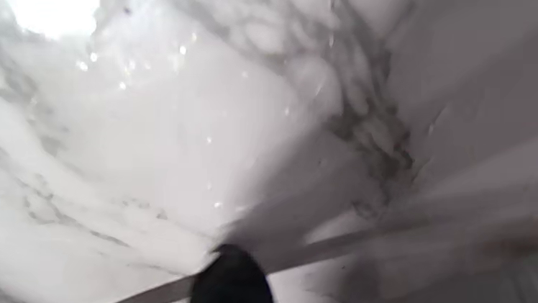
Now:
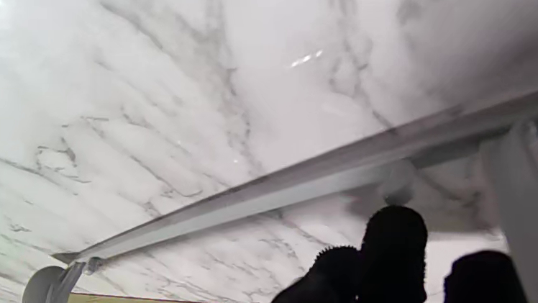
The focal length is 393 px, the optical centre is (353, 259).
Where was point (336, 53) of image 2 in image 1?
[18, 192]
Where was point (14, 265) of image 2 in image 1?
out of view
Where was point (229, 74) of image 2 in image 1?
out of view
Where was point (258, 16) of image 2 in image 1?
out of view
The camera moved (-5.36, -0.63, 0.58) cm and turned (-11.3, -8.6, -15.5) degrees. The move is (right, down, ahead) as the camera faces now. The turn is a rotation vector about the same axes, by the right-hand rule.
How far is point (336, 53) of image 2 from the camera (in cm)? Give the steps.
Match in image 1: (18, 192)
Lens distortion: small
Without the rotation = (18, 192) rotated by (11.3, 8.6, 15.5) degrees = (127, 42)
Parallax in x = 127 - 336 = -209 px
Pixels from centre = 127 - 353 = -226 px
Depth = (focal length * move right - pixels from centre * move ahead) / parallax = (393 * (-5.36) - (-226) * 0.58) / (-209) = (-2106.48 - (-131.08)) / (-209) = -1975.4 / (-209) = 9.5 cm
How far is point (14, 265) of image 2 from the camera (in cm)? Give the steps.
Match in image 1: out of view, so can't triangulate
Estimated depth ~ 36.0 cm
